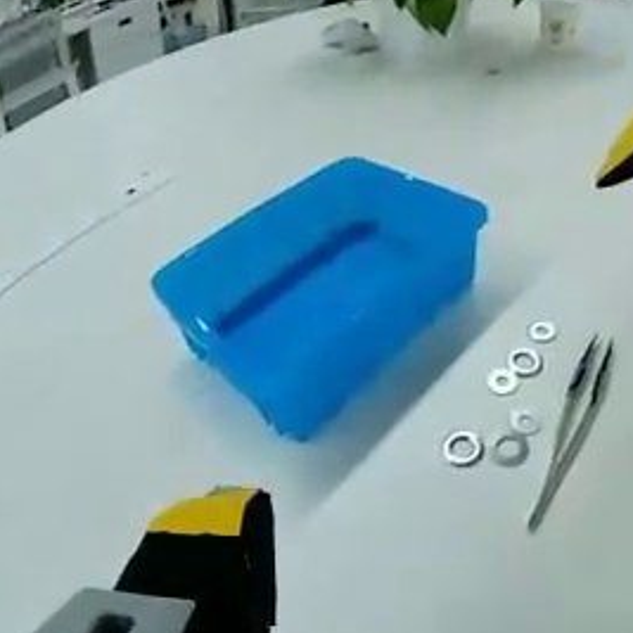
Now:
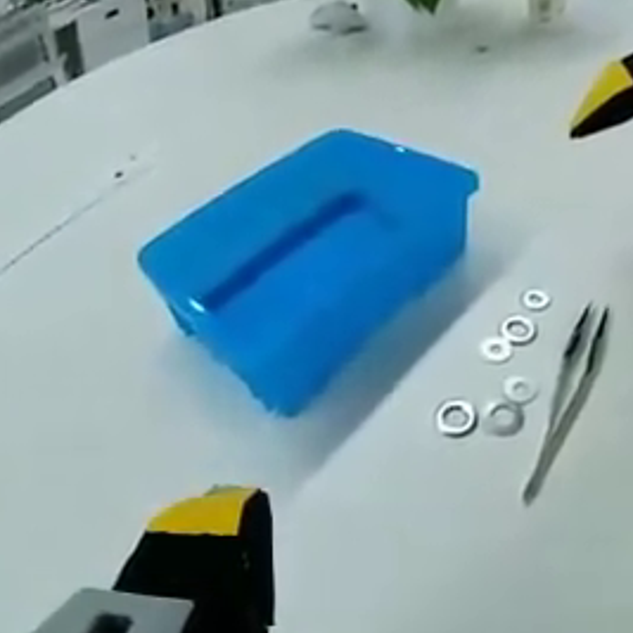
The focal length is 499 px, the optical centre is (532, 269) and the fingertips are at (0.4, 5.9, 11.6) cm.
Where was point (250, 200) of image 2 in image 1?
[262, 226]
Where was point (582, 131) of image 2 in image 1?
[607, 182]
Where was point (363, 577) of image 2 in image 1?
[371, 598]
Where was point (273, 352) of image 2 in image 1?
[286, 377]
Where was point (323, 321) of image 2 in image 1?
[335, 348]
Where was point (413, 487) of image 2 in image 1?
[421, 513]
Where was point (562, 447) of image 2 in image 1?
[566, 478]
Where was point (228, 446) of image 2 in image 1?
[239, 468]
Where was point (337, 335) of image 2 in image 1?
[349, 363]
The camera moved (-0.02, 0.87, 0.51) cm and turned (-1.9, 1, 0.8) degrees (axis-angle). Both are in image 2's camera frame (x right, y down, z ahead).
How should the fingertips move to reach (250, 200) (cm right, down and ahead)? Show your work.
Match in image 1: (262, 226)
Lens distortion: too large to triangulate
Depth ≈ 26.3 cm
Right of the camera ≈ -17.0 cm
Down from the camera ≈ -4.1 cm
Offset = (right, down, depth) − fingertips = (-17.0, -4.1, 26.3) − (0.4, 5.9, 11.6) = (-17.4, -10.0, 14.7) cm
Is that point where the fingertips would close? no
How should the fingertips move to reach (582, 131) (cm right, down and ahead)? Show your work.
Match in image 1: (607, 182)
Lens distortion: too large to triangulate
Depth ≈ 27.7 cm
Right of the camera ≈ 2.8 cm
Down from the camera ≈ -7.9 cm
Offset = (right, down, depth) − fingertips = (2.8, -7.9, 27.7) − (0.4, 5.9, 11.6) = (2.4, -13.8, 16.1) cm
Is that point where the fingertips would close? no
